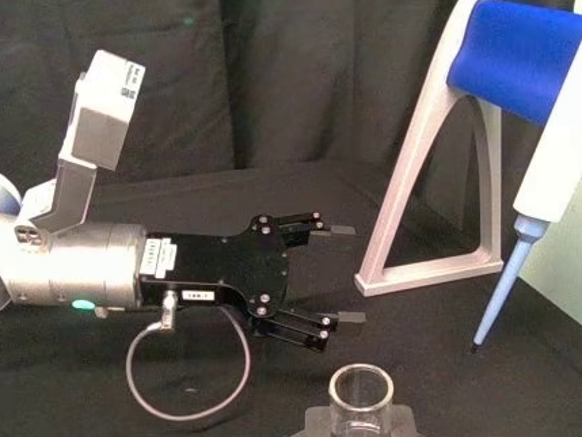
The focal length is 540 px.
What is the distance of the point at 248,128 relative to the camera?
79.2cm

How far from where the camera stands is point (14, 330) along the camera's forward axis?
0.476 meters

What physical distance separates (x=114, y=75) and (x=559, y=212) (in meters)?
0.258

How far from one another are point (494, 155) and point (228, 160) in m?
0.410

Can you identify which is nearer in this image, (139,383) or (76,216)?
(76,216)

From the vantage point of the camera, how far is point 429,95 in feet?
1.493

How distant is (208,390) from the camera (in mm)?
409

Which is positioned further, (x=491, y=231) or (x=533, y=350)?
(x=491, y=231)

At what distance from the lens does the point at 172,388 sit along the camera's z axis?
41.1 centimetres

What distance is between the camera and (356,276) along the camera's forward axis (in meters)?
0.540

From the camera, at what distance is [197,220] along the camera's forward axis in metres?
0.672

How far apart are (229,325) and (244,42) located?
41.4 centimetres

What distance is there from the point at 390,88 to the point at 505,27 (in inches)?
16.29

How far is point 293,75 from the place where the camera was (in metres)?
0.768

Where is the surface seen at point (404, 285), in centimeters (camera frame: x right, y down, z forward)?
(11.6, 6.8, 53.4)

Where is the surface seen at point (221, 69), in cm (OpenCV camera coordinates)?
(-9.1, -19.5, 72.7)
